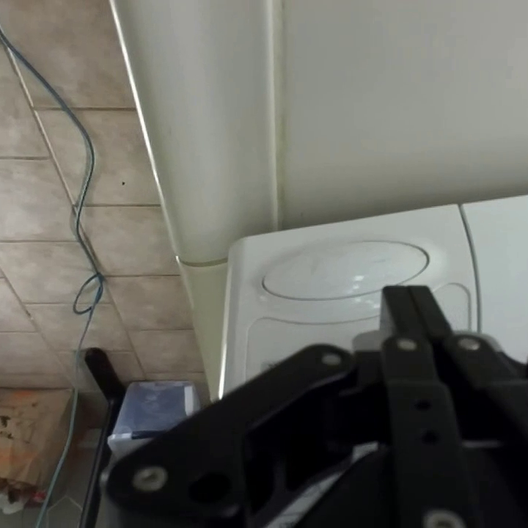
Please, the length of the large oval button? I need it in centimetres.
6.4 cm
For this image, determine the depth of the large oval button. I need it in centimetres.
20.6 cm
